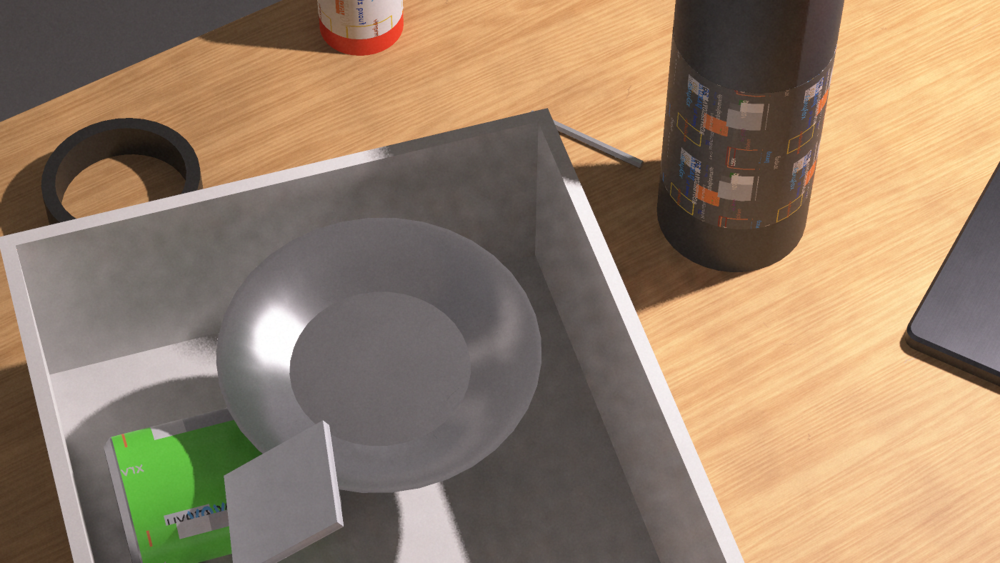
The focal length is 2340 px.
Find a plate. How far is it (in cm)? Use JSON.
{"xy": [381, 351], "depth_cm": 121.7}
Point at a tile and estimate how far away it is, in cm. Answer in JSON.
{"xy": [283, 499], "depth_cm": 113.9}
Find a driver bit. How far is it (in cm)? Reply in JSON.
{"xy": [598, 145], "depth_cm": 140.5}
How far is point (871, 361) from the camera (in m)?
1.32
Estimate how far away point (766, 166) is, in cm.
127.9
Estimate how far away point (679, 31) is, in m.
1.24
